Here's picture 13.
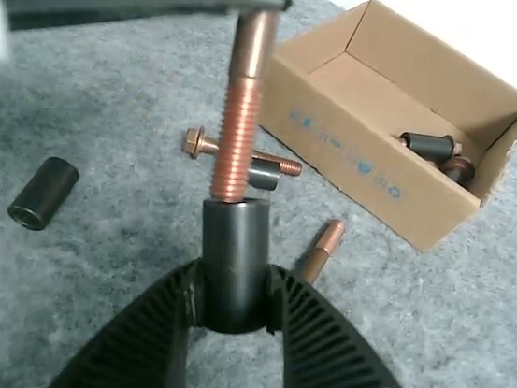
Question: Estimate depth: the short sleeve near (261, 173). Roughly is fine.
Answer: From the lens, the short sleeve near (261, 173) is about 0.25 m away.

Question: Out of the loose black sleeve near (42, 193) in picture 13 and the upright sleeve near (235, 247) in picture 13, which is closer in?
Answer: Measured from the camera, the closer of the loose black sleeve near (42, 193) in picture 13 and the upright sleeve near (235, 247) in picture 13 is the upright sleeve.

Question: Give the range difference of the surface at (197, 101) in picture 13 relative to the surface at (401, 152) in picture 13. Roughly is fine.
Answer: The depth of the surface at (197, 101) in picture 13 exceeds that of the surface at (401, 152) in picture 13 by 0.06 m.

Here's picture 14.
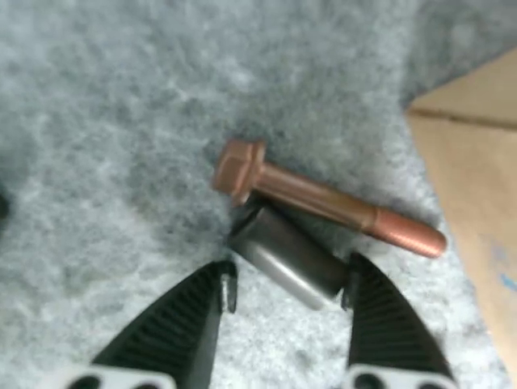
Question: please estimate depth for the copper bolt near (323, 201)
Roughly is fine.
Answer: The picture puts the copper bolt near (323, 201) at a depth of 0.09 m.

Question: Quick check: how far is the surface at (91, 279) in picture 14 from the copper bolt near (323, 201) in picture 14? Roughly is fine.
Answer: The surface at (91, 279) in picture 14 and the copper bolt near (323, 201) in picture 14 are 0.07 m apart.

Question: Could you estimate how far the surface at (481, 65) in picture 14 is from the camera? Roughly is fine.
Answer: From the lens, the surface at (481, 65) in picture 14 is about 0.09 m away.

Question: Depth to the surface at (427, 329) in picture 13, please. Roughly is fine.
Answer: The distance between the lens and the surface at (427, 329) in picture 13 is 0.22 m.

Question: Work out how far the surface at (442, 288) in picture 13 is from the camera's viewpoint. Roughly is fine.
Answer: The distance between the lens and the surface at (442, 288) in picture 13 is 0.24 m.

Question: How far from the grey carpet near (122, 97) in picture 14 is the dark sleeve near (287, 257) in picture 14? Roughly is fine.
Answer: A straight line from the dark sleeve near (287, 257) in picture 14 to the grey carpet near (122, 97) in picture 14 would be 0.06 m long.

